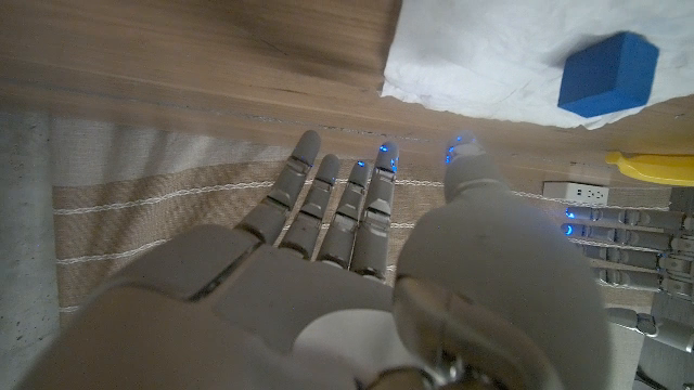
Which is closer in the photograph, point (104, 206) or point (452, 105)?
point (452, 105)

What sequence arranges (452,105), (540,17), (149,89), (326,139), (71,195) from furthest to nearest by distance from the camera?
(71,195) → (326,139) → (149,89) → (452,105) → (540,17)

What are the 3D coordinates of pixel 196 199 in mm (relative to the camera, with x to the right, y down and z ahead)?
(-369, -9, 581)

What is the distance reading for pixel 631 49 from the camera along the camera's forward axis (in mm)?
107

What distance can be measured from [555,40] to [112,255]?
0.809 m

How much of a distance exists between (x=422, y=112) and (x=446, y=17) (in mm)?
140

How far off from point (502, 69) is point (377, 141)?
266 millimetres

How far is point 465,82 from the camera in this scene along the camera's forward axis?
0.159m

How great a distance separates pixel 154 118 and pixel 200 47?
35.4cm

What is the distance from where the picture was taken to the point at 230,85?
228 mm

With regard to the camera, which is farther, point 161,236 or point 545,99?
point 161,236

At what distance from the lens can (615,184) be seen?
0.549 meters

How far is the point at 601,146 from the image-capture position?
0.297 metres

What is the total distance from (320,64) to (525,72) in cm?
13.0

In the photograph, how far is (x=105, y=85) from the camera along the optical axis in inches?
10.75

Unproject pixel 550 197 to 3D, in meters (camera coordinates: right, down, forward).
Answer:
(0.542, -0.015, 0.660)

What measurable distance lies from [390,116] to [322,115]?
0.267 ft

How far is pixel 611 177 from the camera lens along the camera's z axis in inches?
18.92

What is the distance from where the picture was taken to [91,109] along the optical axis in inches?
16.72

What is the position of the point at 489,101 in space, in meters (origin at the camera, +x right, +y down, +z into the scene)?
(0.106, -0.072, 0.185)

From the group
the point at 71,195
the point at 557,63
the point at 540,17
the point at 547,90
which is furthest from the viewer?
the point at 71,195

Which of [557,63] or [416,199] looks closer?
[557,63]

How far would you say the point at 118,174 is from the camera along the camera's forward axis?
554 mm
